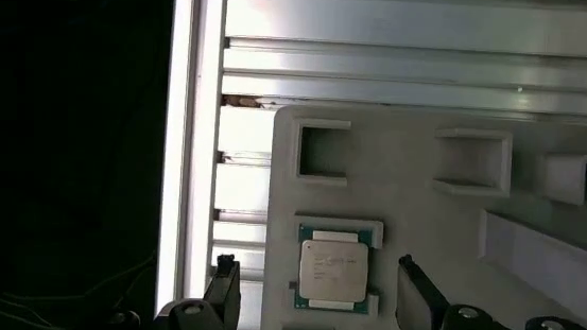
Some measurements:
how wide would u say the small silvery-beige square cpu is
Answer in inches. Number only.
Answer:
1.7
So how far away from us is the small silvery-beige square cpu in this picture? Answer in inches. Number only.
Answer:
10.5
